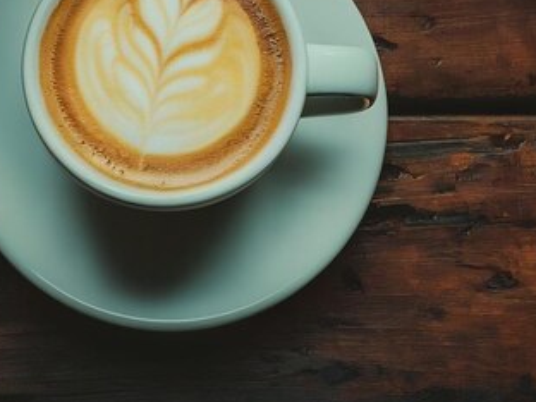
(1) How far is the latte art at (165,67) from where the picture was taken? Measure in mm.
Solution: About 660 mm.
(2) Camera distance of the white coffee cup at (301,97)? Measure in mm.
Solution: About 639 mm.
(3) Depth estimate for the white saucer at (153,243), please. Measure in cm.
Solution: About 66.5 cm.
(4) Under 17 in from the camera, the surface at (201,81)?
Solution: No.
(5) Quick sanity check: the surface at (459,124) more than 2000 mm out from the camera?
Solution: No.
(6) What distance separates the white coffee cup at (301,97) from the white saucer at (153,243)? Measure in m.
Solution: About 0.077 m.
